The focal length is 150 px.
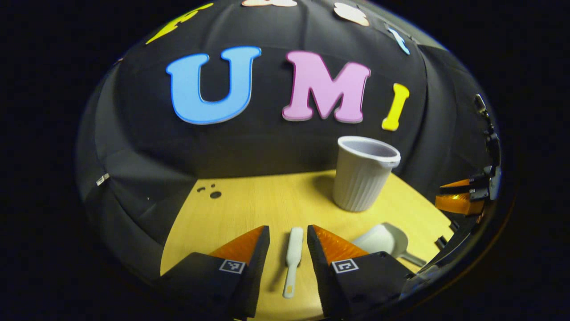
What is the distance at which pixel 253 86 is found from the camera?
14.54 inches

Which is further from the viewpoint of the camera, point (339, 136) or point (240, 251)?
point (339, 136)

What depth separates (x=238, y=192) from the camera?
21.20 inches

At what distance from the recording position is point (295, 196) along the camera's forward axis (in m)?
0.526

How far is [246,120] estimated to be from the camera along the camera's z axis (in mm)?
436

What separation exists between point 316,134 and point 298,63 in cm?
30.3

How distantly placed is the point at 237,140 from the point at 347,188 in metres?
0.411

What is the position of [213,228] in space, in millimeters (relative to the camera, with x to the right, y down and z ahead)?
(-222, 230, 360)

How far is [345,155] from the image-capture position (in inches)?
14.73

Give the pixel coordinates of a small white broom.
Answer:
[293,258]

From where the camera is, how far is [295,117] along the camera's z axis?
45.8cm

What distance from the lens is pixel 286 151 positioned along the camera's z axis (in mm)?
551

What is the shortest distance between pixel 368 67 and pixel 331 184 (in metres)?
0.596

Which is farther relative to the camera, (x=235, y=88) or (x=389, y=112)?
(x=389, y=112)

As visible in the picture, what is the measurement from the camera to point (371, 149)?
1.491 ft

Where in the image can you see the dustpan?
(383, 240)

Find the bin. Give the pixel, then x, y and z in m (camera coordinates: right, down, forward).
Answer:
(363, 174), at (0.216, 0.035, 0.350)

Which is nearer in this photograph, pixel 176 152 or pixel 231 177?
pixel 176 152

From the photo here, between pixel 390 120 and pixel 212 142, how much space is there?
79.5cm

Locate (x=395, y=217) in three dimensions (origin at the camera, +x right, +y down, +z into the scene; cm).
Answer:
(40.6, 22.7, 36.9)

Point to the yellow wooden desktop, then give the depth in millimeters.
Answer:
(249, 214), 434 millimeters
